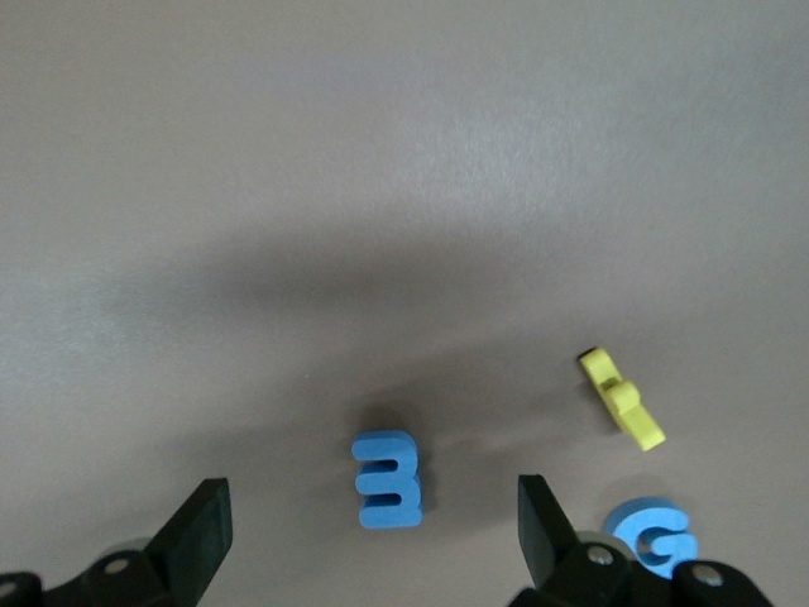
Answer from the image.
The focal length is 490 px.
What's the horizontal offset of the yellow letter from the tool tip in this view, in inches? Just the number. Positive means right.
+3.3

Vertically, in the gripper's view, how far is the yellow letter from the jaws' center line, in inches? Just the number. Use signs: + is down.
-1.1

